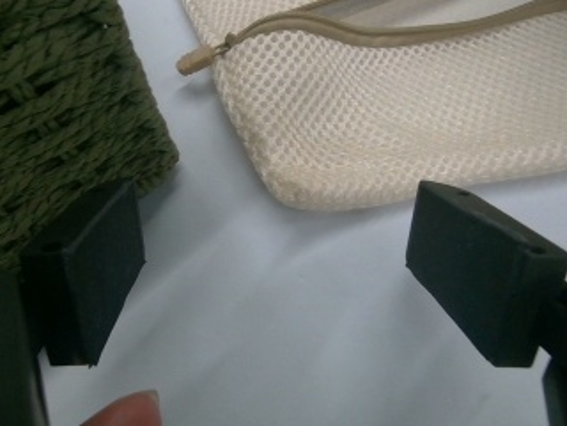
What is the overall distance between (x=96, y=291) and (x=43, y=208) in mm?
49

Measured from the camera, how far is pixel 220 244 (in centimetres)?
12.9

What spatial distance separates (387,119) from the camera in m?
0.152

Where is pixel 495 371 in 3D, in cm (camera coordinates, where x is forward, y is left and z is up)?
(11.4, -6.0, -4.5)

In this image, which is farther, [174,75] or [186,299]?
[174,75]

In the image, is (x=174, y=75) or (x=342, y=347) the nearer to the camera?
(x=342, y=347)

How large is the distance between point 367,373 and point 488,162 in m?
0.086

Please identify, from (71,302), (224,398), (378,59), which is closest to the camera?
(71,302)

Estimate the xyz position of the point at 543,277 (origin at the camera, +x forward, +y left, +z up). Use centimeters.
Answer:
(7.4, -4.7, -1.2)

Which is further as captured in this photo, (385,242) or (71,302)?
(385,242)

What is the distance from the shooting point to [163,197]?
5.37 inches

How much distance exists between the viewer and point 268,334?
0.116 metres

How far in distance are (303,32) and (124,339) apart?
0.125m

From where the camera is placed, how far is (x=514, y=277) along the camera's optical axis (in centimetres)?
7.6

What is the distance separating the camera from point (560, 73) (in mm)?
167

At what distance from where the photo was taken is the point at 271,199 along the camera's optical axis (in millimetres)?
138

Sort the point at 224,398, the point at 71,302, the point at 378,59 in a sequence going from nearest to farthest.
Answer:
1. the point at 71,302
2. the point at 224,398
3. the point at 378,59

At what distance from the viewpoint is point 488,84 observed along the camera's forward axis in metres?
0.163

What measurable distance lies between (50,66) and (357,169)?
99 mm

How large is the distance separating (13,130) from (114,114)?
2.6cm

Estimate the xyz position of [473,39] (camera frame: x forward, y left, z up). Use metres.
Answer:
(0.172, -0.081, 0.074)

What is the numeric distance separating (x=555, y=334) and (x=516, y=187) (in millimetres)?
85

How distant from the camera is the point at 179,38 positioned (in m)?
0.178
